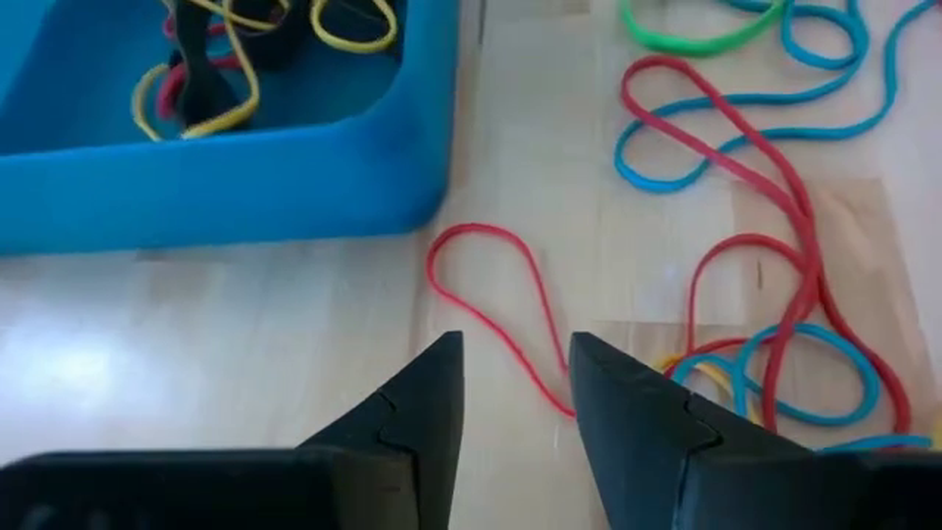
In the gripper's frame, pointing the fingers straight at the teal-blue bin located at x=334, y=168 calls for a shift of 1.8 in left and 1.5 in up.
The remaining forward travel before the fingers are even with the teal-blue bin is 0.9 in.
